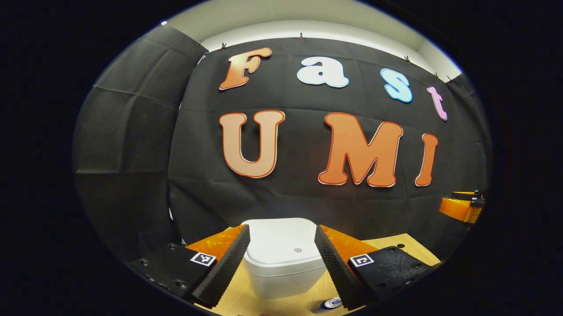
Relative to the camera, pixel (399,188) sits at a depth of 496 mm.
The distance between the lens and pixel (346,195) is 542 mm.
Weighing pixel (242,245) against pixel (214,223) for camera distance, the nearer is pixel (242,245).
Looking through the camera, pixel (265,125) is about 548 mm away.
